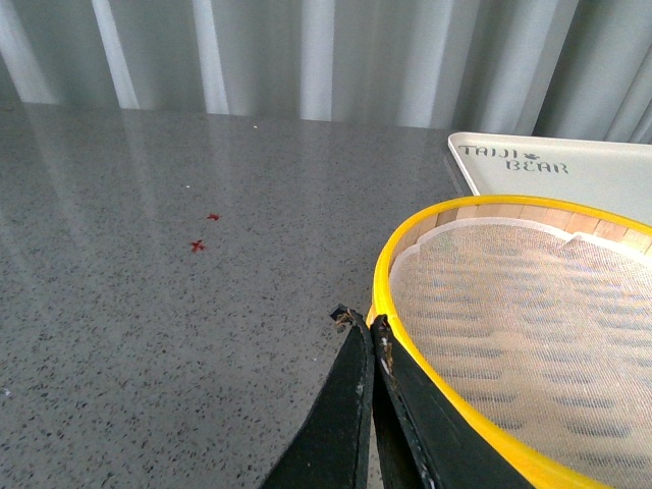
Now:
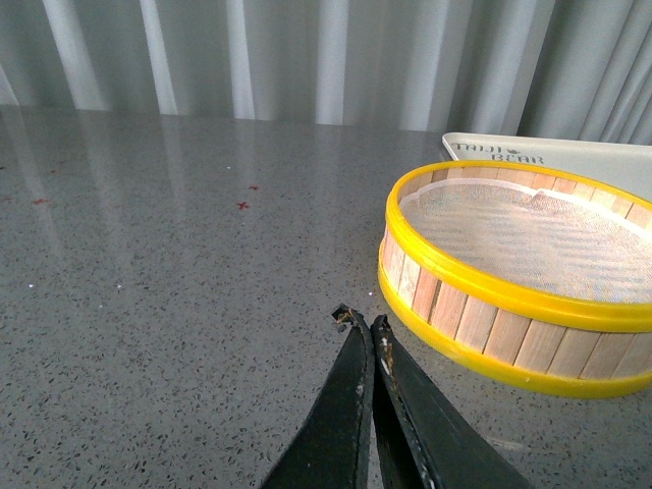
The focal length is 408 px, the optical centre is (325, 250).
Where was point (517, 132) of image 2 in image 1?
[534, 128]
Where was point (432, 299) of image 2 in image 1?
hidden
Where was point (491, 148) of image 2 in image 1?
[505, 151]
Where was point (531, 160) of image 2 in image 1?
[553, 169]
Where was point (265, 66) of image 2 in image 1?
[239, 54]
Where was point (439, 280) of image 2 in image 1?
hidden
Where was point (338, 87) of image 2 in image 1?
[326, 78]
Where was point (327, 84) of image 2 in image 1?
[312, 74]
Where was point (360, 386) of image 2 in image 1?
on the gripper
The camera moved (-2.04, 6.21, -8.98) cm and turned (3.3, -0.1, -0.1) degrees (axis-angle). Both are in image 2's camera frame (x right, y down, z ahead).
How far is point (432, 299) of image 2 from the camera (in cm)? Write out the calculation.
Match in image 1: hidden, so can't triangulate
Estimated depth: about 25.4 cm
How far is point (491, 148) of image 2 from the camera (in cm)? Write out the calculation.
Match in image 1: (505, 151)
Lens distortion: small
Corrected for the turn = (505, 151) rotated by (-3.3, 0.1, 0.1) degrees = (504, 176)
Parallax in y = 176 - 148 = 28 px
Pixels from centre = 176 - 250 = -74 px
Depth = (focal length * move down - pixels from centre * move ahead) / parallax = (408 * 6.21 - (-74) * (-8.98)) / 28 = (2533.68 - 664.52) / 28 = 1869.16 / 28 = 66.8 cm
